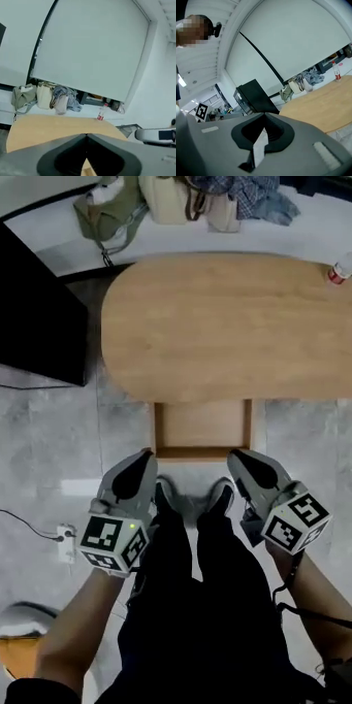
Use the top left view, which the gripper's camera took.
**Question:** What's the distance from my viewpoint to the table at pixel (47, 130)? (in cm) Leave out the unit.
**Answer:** 50.6

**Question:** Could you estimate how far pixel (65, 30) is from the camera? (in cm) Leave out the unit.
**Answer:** 90.5

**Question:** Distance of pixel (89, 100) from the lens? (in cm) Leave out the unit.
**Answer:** 161.7

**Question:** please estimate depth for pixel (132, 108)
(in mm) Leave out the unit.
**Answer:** 1673

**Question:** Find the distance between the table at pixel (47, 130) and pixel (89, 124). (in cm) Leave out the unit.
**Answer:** 41.1

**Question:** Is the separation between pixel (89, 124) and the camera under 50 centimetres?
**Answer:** No

